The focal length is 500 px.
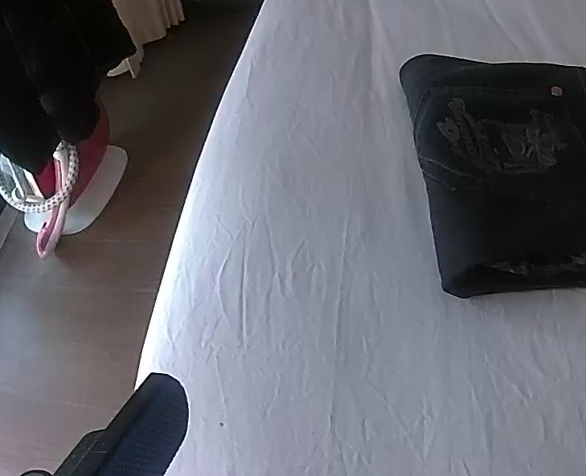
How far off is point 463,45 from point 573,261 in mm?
288

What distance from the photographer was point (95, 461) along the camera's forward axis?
81 millimetres

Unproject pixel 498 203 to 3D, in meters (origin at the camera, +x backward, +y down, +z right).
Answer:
(-0.258, -0.019, 0.113)

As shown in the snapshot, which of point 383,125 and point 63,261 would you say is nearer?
point 383,125

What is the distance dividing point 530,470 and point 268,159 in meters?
0.27

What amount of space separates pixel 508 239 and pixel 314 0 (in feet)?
1.39

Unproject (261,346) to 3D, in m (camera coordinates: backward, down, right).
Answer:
(-0.261, 0.057, -0.018)

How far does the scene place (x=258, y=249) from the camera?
304 millimetres

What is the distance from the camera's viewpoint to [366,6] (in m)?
0.52

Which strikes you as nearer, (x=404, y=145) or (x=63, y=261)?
(x=404, y=145)

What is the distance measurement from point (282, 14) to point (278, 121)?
215 mm

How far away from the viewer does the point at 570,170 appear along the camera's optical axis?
26.8 centimetres

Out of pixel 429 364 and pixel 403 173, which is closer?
pixel 429 364

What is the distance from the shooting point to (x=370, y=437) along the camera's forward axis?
0.22 m

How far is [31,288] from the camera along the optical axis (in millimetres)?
1174

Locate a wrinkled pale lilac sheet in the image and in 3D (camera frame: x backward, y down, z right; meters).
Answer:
[404, 443], at (-0.215, 0.097, 0.049)

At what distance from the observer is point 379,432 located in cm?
22.1

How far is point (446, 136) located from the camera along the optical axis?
0.961ft
